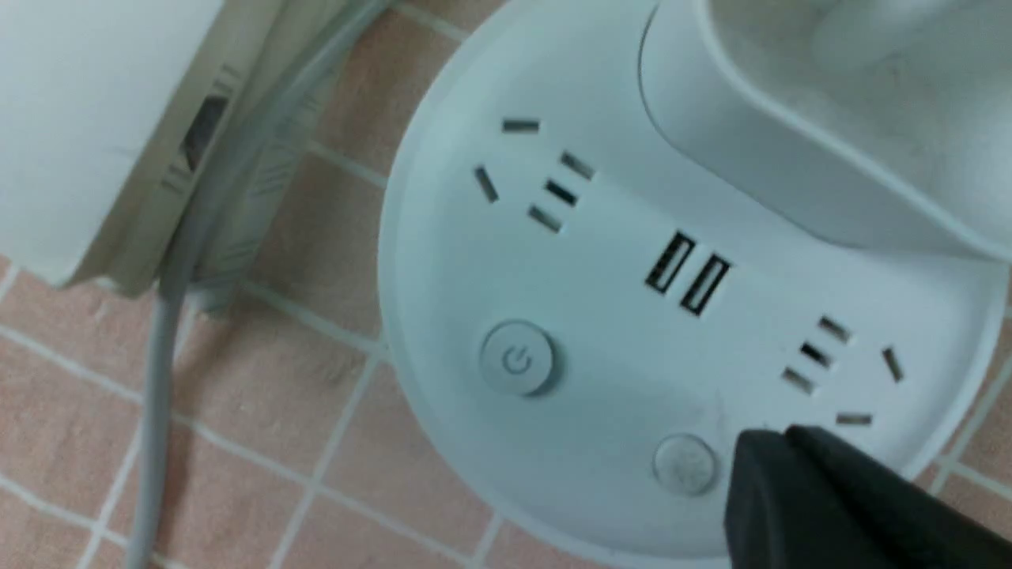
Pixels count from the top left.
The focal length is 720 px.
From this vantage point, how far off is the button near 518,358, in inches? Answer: Somewhere near 6.0 in.
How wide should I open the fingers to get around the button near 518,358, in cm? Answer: 1.6 cm, roughly.
